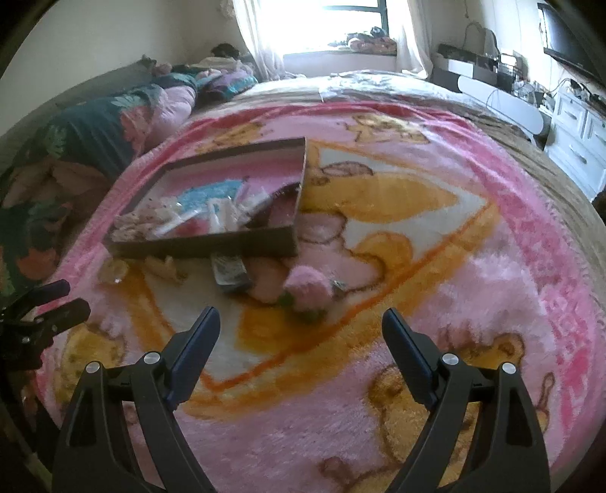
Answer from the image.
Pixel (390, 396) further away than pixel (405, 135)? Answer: No.
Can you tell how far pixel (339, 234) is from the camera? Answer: Around 249mm.
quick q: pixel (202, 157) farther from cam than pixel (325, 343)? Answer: Yes.
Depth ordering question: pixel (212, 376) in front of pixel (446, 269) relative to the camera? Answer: Yes.
